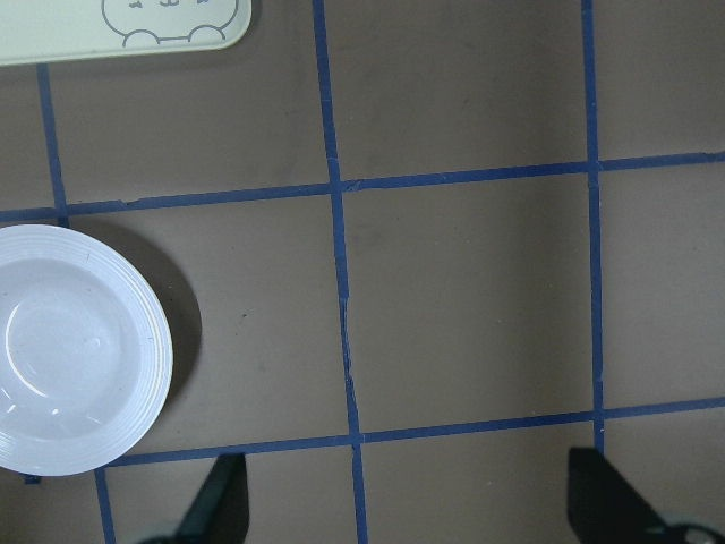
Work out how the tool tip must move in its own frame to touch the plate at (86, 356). left by 26.7 centimeters, down by 5.4 centimeters and forward by 31.4 centimeters
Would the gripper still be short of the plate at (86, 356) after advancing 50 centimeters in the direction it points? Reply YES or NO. NO
